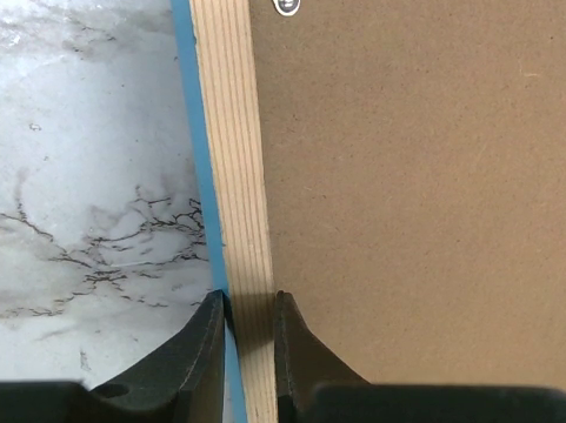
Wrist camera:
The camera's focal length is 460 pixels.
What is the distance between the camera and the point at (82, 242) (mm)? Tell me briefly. In this image, the depth of the point at (82, 242) is roughly 171 millimeters.
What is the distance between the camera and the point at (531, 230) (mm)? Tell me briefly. In this image, the depth of the point at (531, 230) is roughly 182 millimeters.
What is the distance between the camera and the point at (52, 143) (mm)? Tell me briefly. In this image, the depth of the point at (52, 143) is roughly 159 millimeters.
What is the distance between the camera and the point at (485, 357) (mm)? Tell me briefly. In this image, the depth of the point at (485, 357) is roughly 200 millimeters.
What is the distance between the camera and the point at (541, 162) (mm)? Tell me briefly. In this image, the depth of the point at (541, 162) is roughly 173 millimeters.
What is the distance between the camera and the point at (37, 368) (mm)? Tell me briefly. In this image, the depth of the point at (37, 368) is roughly 181 millimeters.
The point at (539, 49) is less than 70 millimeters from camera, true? no
